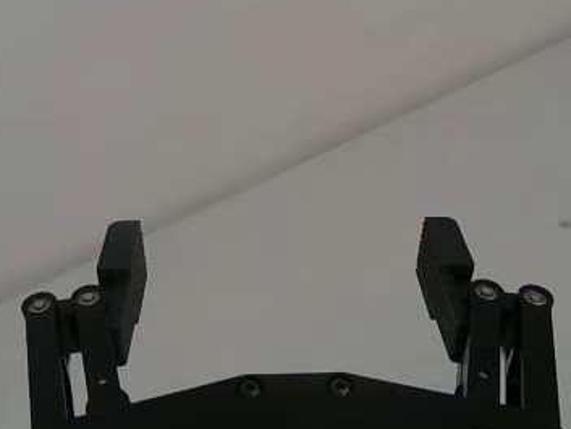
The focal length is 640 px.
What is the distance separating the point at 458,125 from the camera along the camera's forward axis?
1.455 ft

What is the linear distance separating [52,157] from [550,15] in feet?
1.38

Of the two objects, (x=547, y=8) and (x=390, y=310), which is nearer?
(x=390, y=310)

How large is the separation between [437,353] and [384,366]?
2.5 cm

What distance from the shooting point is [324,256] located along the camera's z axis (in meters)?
0.35

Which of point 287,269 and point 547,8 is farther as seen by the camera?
point 547,8

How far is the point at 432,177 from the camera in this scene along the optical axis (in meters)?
0.40

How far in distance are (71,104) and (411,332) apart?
209mm

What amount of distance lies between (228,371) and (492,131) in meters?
0.25

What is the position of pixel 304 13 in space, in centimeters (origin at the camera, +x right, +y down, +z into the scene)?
(1.2, -12.6, 39.4)

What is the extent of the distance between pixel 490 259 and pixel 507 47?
25.8 centimetres

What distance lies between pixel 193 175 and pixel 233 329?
0.413ft

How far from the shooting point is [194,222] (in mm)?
385

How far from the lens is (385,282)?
0.33m

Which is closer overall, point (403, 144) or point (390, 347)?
point (390, 347)

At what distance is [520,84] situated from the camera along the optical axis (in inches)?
18.93

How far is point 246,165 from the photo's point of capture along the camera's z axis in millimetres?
424

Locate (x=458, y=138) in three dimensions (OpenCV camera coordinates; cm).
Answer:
(11.6, -5.1, 43.0)

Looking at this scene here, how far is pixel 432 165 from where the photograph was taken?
0.41 metres

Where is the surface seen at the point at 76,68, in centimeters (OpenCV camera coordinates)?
(-11.0, -7.7, 32.7)

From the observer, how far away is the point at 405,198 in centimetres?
38.1
